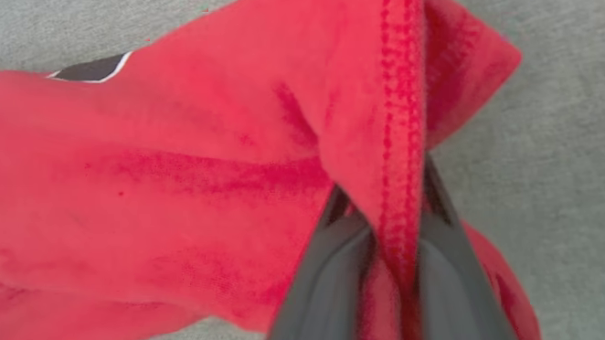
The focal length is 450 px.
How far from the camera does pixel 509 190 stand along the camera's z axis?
0.134m

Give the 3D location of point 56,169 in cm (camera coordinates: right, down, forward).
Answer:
(-10.0, -0.1, 20.2)

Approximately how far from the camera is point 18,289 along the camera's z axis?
22.6 cm

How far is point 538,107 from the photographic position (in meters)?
0.128

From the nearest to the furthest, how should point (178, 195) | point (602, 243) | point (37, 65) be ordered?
point (602, 243), point (178, 195), point (37, 65)

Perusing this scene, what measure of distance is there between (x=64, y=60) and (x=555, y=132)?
0.205 metres

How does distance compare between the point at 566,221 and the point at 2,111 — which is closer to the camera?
the point at 566,221

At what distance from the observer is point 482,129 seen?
0.136 metres

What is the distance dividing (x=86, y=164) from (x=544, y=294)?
6.96 inches

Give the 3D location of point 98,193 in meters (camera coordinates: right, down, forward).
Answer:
(-0.080, 0.009, 0.194)

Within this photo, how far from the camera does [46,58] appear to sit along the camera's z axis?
21.8cm

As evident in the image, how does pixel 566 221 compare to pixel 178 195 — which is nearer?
pixel 566 221

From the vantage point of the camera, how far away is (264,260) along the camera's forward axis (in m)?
0.163

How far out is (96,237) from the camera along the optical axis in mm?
197

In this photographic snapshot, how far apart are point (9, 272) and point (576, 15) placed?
24.9 cm

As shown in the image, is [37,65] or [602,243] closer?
[602,243]

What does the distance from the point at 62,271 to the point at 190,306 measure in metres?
0.062

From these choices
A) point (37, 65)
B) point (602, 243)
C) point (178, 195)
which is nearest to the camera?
point (602, 243)

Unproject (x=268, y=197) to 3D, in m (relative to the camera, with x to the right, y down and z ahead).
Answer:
(-0.011, 0.009, 0.159)

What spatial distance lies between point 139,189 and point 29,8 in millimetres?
113

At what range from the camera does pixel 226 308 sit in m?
0.174

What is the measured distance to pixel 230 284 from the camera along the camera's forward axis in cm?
17.1

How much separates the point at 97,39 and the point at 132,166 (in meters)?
0.063
